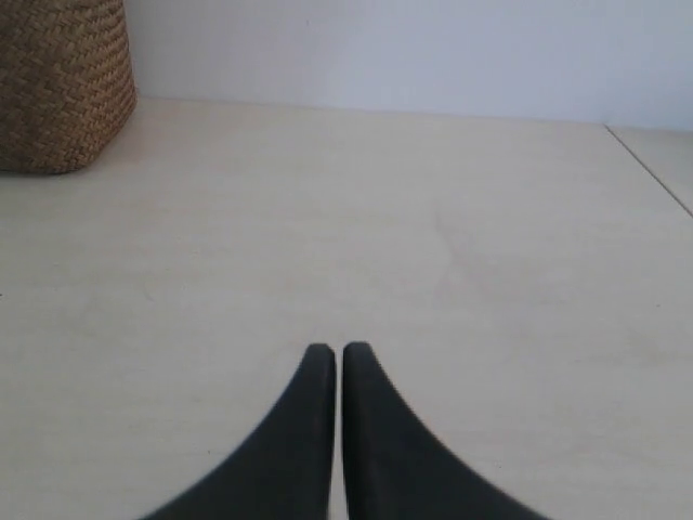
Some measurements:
- how about the wicker basket seen at column 61, row 88, is it farther than 32 cm from the camera
(yes/no)
- yes
- how about the spot at column 324, row 411, is it farther than 10 cm from the camera
(yes/no)
- no
- how about the spot at column 68, row 303, is it farther than 16 cm from the camera
(yes/no)
- yes
